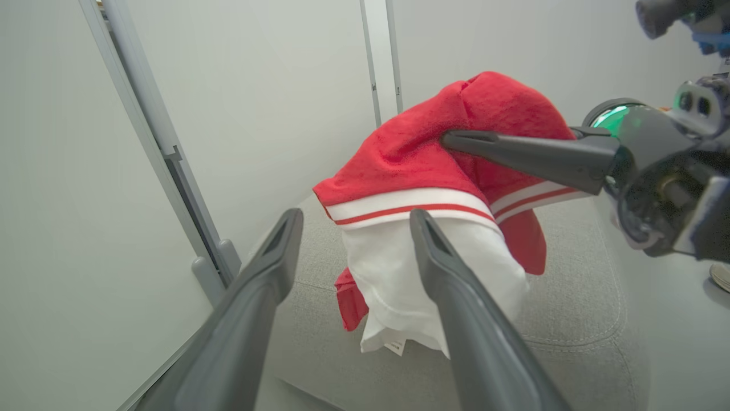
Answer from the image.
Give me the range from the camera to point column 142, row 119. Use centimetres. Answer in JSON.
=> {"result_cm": 54.6}
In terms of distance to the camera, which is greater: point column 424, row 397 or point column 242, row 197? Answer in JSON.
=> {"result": "point column 242, row 197"}
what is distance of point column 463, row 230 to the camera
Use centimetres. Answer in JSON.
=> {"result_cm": 14.0}
